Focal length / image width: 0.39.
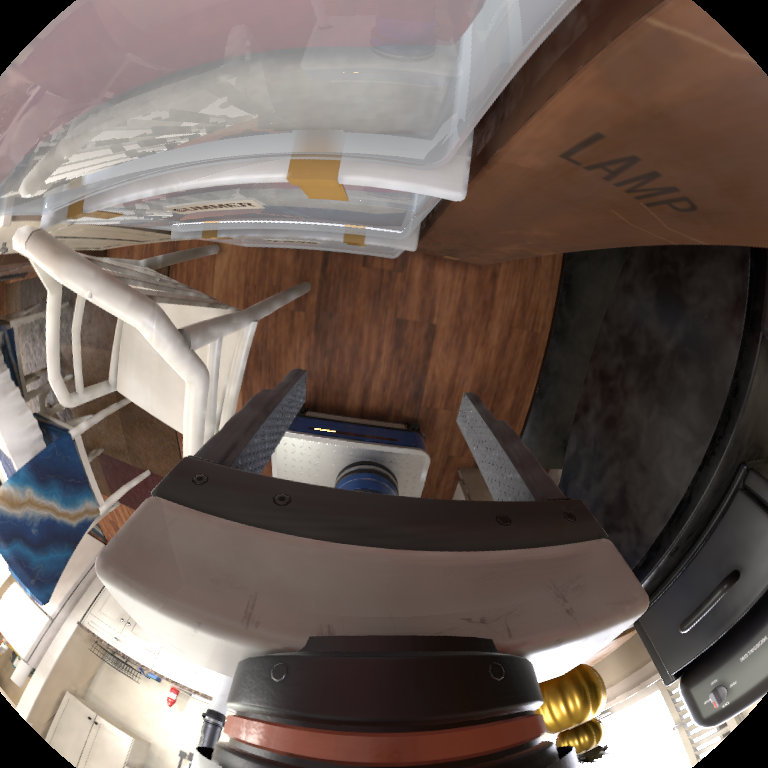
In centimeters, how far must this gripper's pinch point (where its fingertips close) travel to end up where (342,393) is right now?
96.9

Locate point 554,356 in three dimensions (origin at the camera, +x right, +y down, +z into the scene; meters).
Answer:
(0.513, -0.083, 0.789)

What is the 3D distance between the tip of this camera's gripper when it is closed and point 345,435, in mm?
782

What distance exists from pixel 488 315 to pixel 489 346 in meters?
0.122

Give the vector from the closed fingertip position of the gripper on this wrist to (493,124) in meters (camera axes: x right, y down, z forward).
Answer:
(0.115, -0.281, 0.003)

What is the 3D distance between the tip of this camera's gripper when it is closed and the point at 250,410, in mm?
100

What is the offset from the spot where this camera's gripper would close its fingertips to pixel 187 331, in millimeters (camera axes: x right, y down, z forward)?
(-284, -85, 151)

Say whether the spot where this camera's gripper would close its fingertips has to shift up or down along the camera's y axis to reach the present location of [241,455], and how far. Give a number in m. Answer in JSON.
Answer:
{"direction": "down", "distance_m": 0.018}

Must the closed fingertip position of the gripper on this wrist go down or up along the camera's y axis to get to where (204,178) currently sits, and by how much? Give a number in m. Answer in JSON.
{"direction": "up", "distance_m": 0.216}

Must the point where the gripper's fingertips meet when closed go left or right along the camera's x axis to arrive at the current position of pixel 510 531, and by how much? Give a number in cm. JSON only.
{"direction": "right", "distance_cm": 3.3}

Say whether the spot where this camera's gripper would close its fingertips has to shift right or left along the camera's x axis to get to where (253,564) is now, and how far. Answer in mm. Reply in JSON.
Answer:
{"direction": "left", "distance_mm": 26}

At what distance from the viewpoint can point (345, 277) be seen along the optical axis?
1022 millimetres

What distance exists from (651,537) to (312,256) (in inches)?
47.00

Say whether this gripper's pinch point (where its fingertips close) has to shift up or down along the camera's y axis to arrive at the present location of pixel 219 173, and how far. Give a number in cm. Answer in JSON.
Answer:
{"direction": "up", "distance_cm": 21.6}

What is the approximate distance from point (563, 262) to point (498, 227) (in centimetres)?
41.3

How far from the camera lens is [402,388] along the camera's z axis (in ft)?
3.799

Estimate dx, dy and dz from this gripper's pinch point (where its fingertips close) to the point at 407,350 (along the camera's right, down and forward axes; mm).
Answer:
(88, -135, 902)

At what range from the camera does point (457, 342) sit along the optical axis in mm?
1100

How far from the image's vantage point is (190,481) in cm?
6.4

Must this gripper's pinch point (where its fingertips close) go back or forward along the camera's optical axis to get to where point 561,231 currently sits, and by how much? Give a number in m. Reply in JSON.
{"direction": "forward", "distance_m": 0.159}
